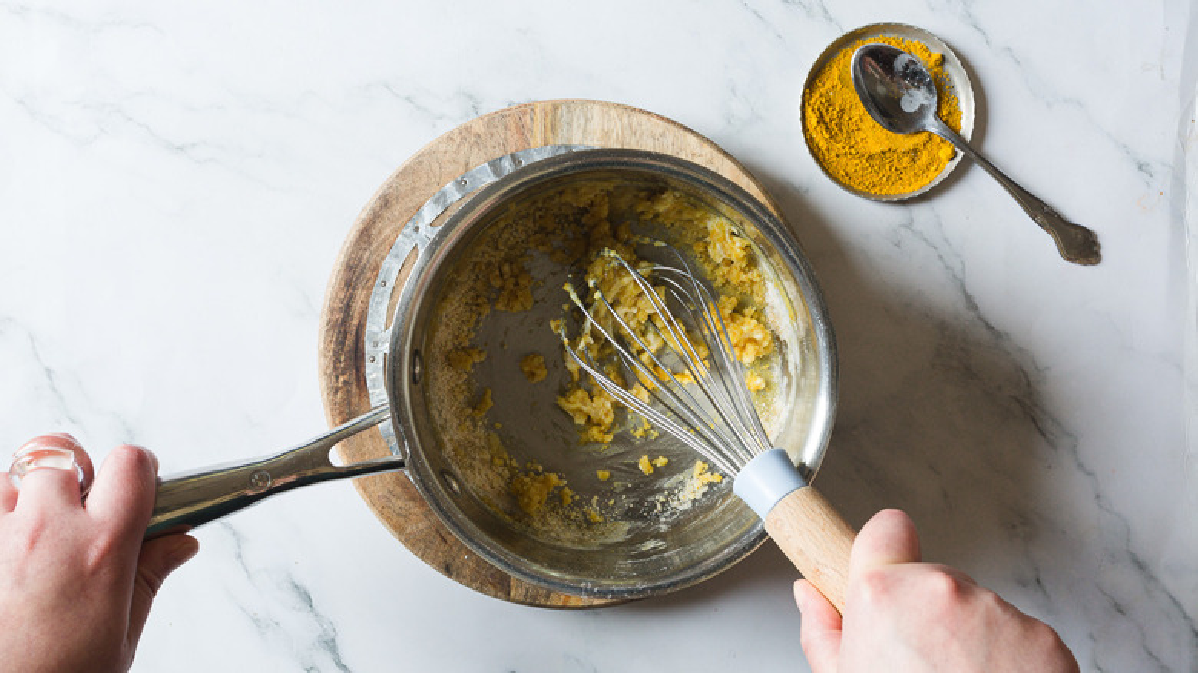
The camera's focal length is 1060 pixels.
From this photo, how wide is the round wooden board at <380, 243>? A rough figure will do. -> 19 cm, roughly.
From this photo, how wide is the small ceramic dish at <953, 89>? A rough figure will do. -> 8 cm, roughly.
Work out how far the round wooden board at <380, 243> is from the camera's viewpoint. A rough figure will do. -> Roughly 44 cm.
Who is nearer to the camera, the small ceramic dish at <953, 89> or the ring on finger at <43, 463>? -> That's the ring on finger.
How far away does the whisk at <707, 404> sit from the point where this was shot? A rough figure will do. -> The whisk at <707, 404> sits about 45 cm away.
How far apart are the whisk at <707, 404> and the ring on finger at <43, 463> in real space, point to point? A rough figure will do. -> Straight line: 25 cm.
